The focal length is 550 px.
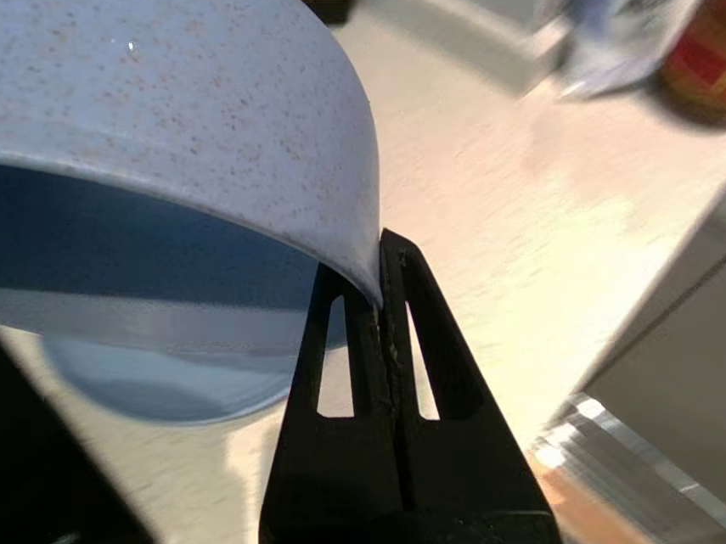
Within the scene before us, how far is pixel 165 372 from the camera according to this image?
0.29 m

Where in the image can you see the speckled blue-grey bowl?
[69, 96]

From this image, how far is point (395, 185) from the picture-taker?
1.284ft

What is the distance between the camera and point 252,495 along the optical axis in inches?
10.85

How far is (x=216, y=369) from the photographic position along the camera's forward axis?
0.29m

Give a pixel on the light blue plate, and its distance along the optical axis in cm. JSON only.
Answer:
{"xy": [163, 386], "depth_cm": 28.5}

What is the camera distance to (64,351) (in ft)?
0.94
